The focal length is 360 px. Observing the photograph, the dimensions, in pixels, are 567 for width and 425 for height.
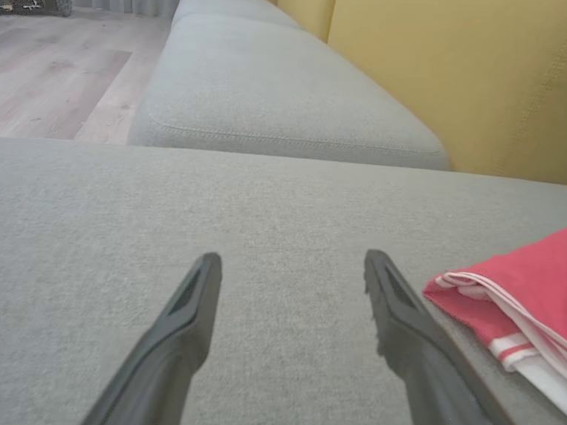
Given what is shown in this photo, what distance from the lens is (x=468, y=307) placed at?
22.5 cm

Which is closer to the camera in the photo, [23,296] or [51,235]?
[23,296]

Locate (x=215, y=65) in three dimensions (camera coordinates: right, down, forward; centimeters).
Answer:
(-13.5, -29.4, 74.0)

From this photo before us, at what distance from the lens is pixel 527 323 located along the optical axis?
8.04 inches

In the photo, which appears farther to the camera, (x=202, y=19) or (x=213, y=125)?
(x=202, y=19)

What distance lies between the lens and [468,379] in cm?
6.2

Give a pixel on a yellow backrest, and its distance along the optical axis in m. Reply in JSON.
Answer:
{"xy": [513, 60], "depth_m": 0.589}

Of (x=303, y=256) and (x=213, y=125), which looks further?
(x=213, y=125)

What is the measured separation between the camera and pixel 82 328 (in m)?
0.187

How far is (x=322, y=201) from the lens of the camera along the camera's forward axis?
330 mm

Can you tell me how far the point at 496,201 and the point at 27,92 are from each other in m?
1.647

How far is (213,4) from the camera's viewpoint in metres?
1.689

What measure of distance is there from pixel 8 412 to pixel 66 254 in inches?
4.00

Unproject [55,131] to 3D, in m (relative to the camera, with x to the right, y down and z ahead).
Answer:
(-0.733, -0.262, 1.183)

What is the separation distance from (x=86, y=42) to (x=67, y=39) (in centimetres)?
11.7

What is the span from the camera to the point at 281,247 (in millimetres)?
264

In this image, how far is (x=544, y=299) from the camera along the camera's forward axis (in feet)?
0.715

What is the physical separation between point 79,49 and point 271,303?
2316 mm
